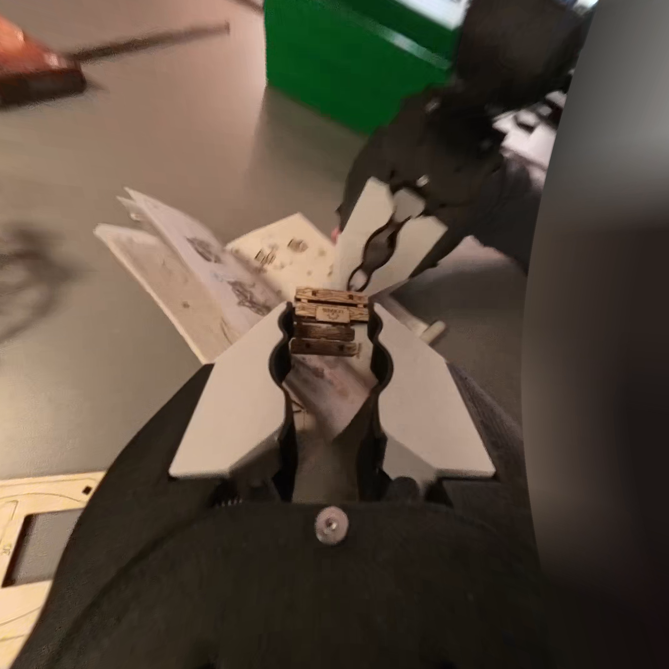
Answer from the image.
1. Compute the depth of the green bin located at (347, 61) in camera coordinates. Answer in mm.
approximately 334 mm
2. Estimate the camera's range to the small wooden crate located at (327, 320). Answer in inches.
approximately 5.1 in
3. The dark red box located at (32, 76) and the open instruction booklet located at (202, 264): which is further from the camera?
the dark red box
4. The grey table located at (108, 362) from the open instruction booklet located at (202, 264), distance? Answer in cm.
approximately 8.4 cm
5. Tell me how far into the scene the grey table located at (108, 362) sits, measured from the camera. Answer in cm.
approximately 16.5 cm
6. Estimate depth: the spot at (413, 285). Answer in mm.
approximately 272 mm
